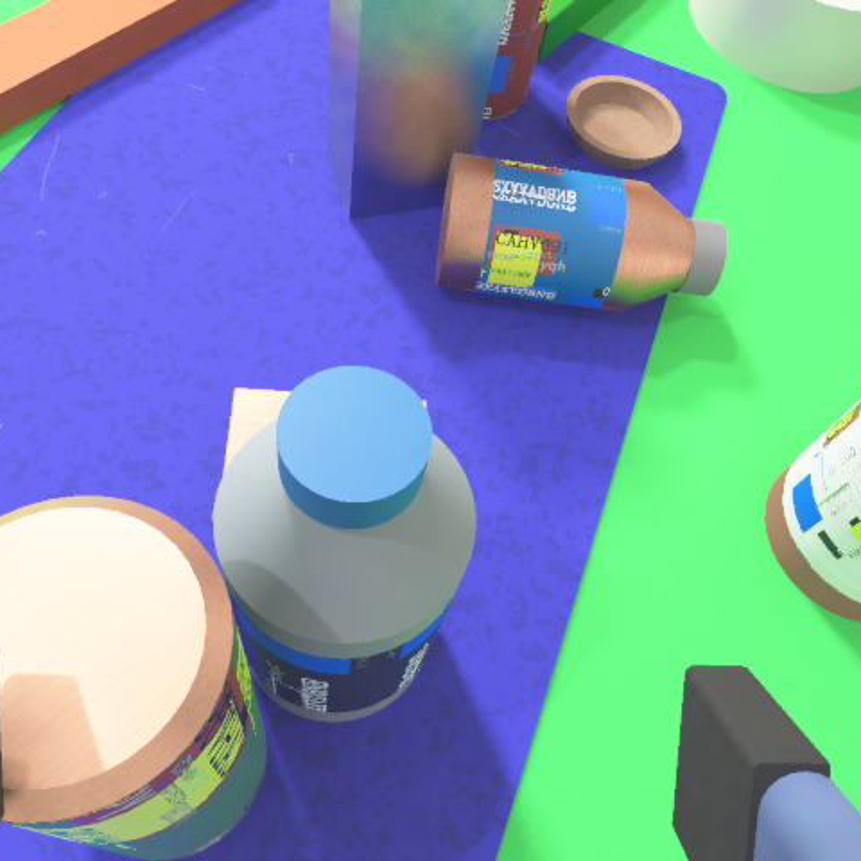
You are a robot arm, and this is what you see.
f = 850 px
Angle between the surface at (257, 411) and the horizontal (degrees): 0
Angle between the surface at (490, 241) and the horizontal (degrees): 55
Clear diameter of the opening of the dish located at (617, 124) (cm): 4.7
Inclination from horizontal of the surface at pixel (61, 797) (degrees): 45
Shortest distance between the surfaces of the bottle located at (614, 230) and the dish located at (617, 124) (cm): 4.1
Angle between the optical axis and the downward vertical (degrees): 30
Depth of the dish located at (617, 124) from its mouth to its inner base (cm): 1.0
